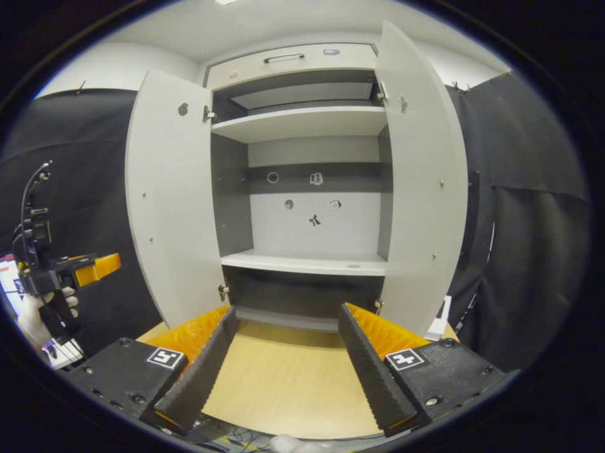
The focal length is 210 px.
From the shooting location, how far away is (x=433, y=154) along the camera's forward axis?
20.8 cm

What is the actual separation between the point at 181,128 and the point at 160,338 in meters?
0.513

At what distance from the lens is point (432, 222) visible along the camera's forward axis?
0.782ft

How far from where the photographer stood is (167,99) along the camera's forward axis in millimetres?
307

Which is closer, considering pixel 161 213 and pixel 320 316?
pixel 161 213

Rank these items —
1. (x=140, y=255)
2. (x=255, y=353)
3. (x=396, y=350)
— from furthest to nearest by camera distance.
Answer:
(x=255, y=353) → (x=140, y=255) → (x=396, y=350)

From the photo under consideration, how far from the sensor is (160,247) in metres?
0.365

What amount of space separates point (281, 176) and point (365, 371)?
0.760 metres

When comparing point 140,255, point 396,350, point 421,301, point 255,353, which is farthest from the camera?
point 255,353

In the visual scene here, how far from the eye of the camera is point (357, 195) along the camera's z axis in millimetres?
716

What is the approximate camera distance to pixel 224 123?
46.4cm

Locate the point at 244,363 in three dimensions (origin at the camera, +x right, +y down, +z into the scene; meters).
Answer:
(-0.193, 0.556, 0.542)

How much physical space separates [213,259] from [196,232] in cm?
12.6

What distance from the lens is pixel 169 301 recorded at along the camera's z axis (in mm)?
381

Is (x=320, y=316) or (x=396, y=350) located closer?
(x=396, y=350)

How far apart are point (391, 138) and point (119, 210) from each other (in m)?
1.204

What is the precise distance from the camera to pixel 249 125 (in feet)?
1.599

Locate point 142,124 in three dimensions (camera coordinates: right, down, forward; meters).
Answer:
(-0.326, -0.249, 0.270)

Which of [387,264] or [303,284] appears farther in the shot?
[303,284]

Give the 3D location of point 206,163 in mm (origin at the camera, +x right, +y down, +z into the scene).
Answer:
(-265, -202, 498)

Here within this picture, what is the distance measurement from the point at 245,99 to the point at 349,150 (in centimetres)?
44.2

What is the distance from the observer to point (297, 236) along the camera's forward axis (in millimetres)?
814

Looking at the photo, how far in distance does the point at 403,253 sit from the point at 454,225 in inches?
8.29
